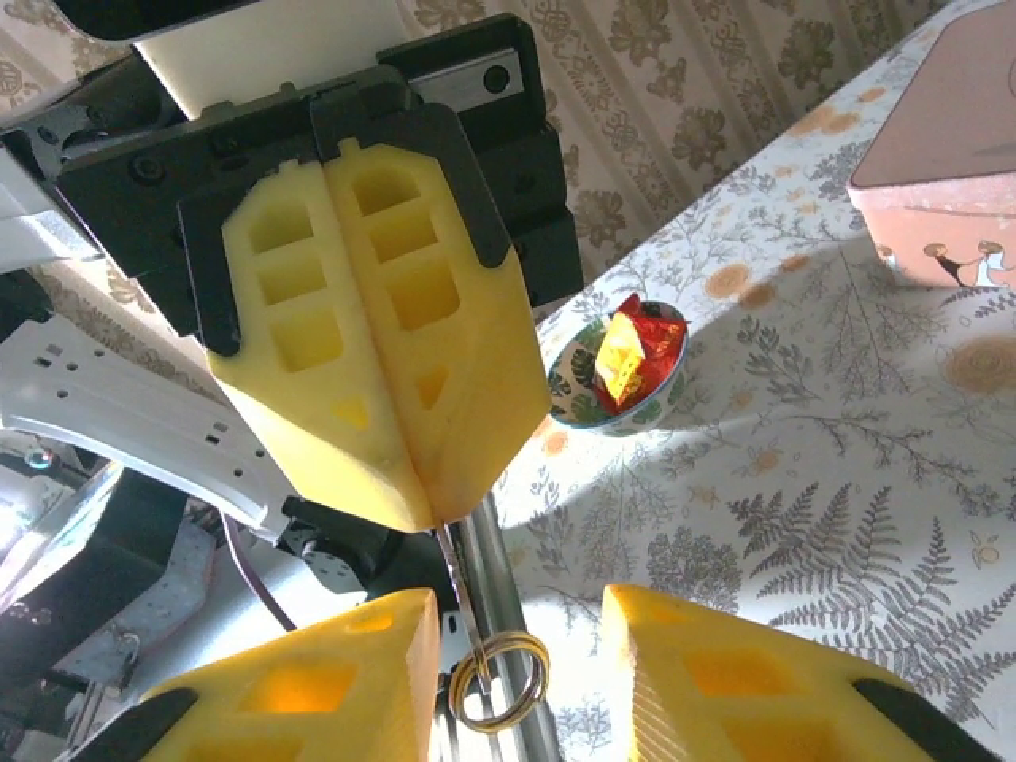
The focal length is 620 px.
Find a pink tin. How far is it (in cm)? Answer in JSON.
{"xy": [932, 183], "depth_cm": 33.1}
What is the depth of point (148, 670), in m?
0.629
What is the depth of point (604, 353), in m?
0.467
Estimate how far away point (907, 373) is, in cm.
36.3
